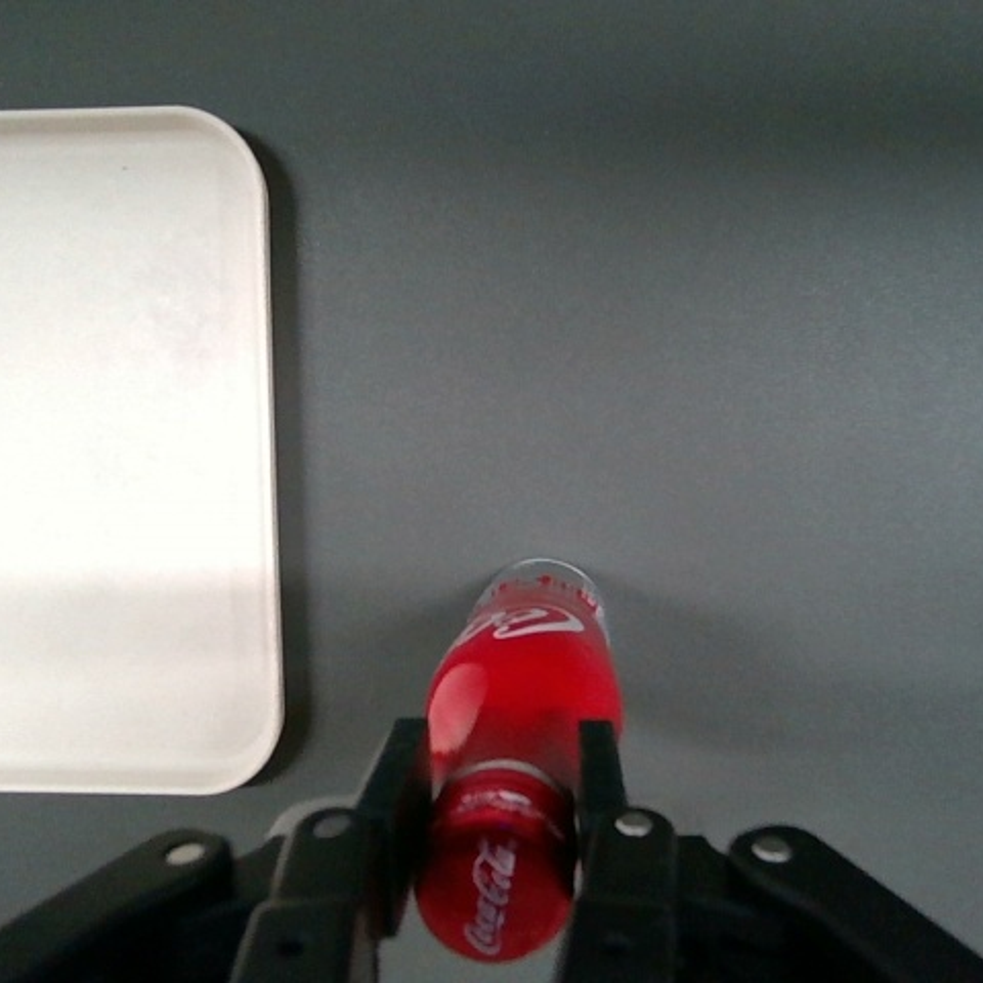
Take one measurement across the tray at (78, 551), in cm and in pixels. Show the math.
Real size: about 27.0 cm
Edge pixels: (79, 111), (79, 789)
Size in pixels = 789 - 111 = 678 px
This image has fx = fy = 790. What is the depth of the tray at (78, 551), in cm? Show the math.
Distance = focal length * real size / size in pixels = 790 * 27.0 / 678 = 31.5 cm
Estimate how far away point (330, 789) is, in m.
0.32
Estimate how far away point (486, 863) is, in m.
0.13
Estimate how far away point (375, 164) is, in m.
0.30
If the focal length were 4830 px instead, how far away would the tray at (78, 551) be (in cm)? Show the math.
Distance = focal length * real size / size in pixels = 4830 * 27.0 / 678 = 192.3 cm
